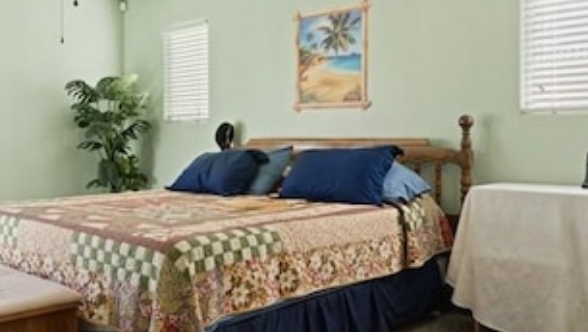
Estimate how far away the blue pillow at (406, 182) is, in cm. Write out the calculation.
Endpoints: (382, 187), (431, 187)
True span ≈ 30.4 cm
Apparent span = 431 - 382 = 49 px
Focal length ≈ 610 px
Depth = focal length · true span / apparent span = 610 · 30.4 / 49 = 378.4 cm
